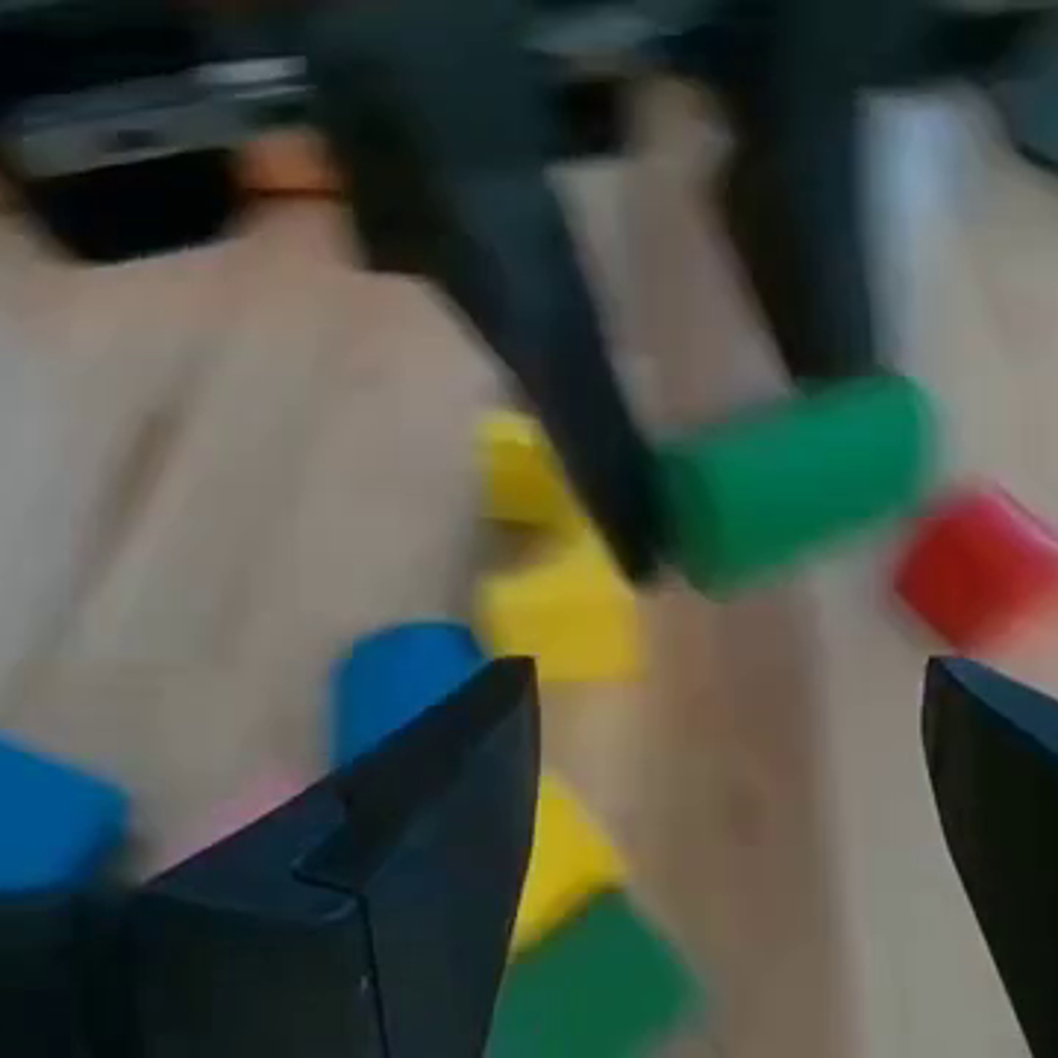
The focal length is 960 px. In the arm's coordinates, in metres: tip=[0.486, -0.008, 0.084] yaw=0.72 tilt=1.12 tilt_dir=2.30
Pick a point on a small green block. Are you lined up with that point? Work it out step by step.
Small green block: at (598, 997)
Where the gripper would land if it went straight down: (717, 969)
Error right in the picture ≈ -0.021 m
Error up in the picture ≈ -0.009 m
Picture right, in the arm's axes = (cos(yaw), sin(yaw)) = (cos(0.72), sin(0.72)) = (0.752, 0.659)
Picture up, in the arm's axes = (-sin(yaw), cos(yaw)) = (-0.659, 0.752)
Move = error right * picture right + error up * picture up = -0.021 * (0.752, 0.659) + (-0.009) * (-0.659, 0.752) = (-0.010, -0.021) m
New position = tip + move = (0.486, -0.008) + (-0.010, -0.021) = (0.476, -0.029) m
Distance to move = sqrt((-0.010)^2 + (-0.021)^2) = 0.023 m
Lined up (within 0.02 m)? 0.023 >= 0.02, so no
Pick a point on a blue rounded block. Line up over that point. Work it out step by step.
Blue rounded block: at (409, 662)
Where the gripper would land if it went straight down: (717, 969)
Error right in the picture ≈ -0.062 m
Error up in the picture ≈ 0.053 m
Picture right, in the arm's axes = (cos(yaw), sin(yaw)) = (cos(0.72), sin(0.72)) = (0.752, 0.659)
Picture up, in the arm's axes = (-sin(yaw), cos(yaw)) = (-0.659, 0.752)
Move = error right * picture right + error up * picture up = -0.062 * (0.752, 0.659) + 0.053 * (-0.659, 0.752) = (-0.082, -0.001) m
New position = tip + move = (0.486, -0.008) + (-0.082, -0.001) = (0.404, -0.009) m
Distance to move = sqrt((-0.082)^2 + (-0.001)^2) = 0.082 m
Already lined up (within 0.02 m)? 0.082 >= 0.02, so no
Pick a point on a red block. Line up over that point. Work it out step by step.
Red block: at (991, 574)
Where the gripper would land if it went straight down: (717, 969)
Error right in the picture ≈ 0.064 m
Error up in the picture ≈ 0.079 m
Picture right, in the arm's axes = (cos(yaw), sin(yaw)) = (cos(0.72), sin(0.72)) = (0.752, 0.659)
Picture up, in the arm's axes = (-sin(yaw), cos(yaw)) = (-0.659, 0.752)
Move = error right * picture right + error up * picture up = 0.064 * (0.752, 0.659) + 0.079 * (-0.659, 0.752) = (-0.004, 0.102) m
New position = tip + move = (0.486, -0.008) + (-0.004, 0.102) = (0.482, 0.094) m
Distance to move = sqrt((-0.004)^2 + 0.102^2) = 0.102 m
Already lined up (within 0.02 m)? 0.102 >= 0.02, so no
